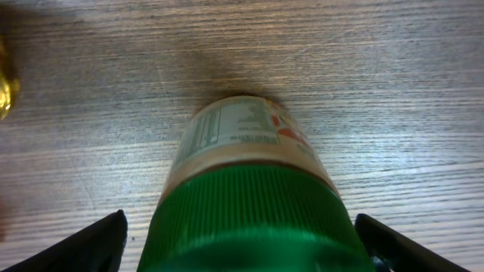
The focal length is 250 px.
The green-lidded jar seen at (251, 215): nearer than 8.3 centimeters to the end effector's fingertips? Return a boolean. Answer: True
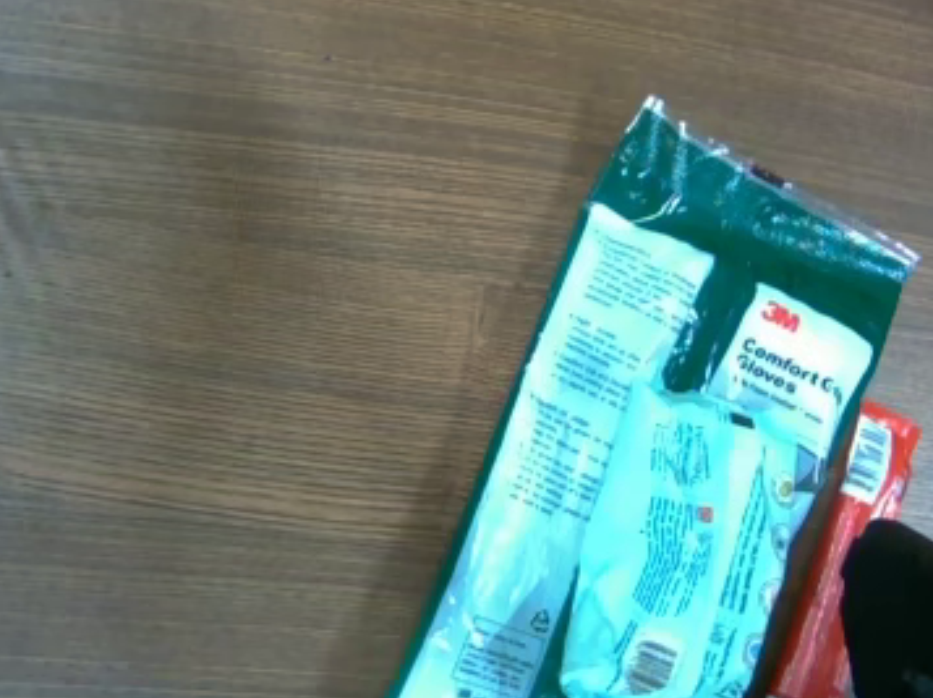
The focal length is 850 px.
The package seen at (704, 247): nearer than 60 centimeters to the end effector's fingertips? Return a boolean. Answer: True
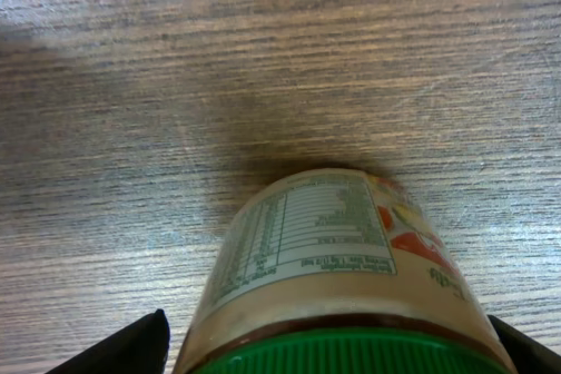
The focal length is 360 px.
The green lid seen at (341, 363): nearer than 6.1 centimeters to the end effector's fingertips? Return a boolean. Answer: True
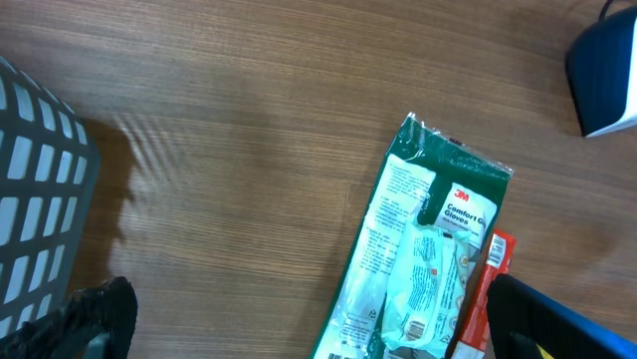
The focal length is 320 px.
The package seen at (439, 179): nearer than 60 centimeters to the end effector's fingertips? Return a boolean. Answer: True
